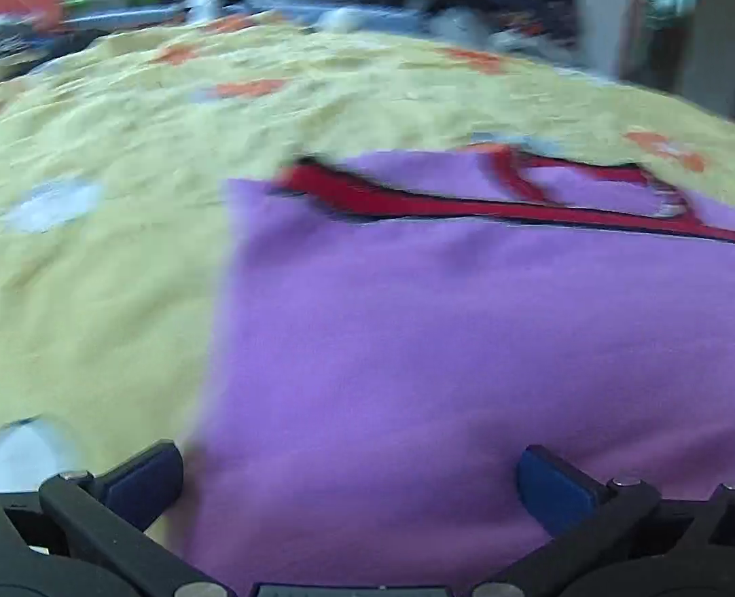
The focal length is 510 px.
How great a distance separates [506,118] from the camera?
1.486ft

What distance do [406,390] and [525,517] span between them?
0.184ft

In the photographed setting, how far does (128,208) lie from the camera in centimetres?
26.8

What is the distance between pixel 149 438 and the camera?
0.505ft

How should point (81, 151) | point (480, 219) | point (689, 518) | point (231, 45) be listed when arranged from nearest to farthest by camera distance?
point (689, 518) → point (480, 219) → point (81, 151) → point (231, 45)

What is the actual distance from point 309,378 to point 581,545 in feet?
0.365

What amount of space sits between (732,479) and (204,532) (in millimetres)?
183

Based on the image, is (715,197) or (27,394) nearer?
(27,394)

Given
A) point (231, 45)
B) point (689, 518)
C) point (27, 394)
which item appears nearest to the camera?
point (689, 518)

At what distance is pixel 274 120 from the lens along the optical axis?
1.274ft

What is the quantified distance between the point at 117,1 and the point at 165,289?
8.646 ft

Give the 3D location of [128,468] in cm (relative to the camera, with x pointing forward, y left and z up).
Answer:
(10.4, 5.6, -3.9)

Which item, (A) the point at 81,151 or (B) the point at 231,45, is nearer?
(A) the point at 81,151

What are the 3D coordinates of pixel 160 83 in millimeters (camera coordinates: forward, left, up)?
(469, 214, 229)

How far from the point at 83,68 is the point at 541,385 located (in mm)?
625

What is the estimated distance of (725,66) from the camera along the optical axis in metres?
3.006

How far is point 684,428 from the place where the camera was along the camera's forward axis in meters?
0.163

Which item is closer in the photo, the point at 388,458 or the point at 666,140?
the point at 388,458

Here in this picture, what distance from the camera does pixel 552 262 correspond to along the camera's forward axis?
0.243m

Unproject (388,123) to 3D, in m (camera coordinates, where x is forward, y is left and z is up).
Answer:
(0.398, -0.018, 0.143)

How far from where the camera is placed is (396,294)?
20.0 cm

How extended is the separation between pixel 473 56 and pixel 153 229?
62.8cm

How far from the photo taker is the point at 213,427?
0.153 metres
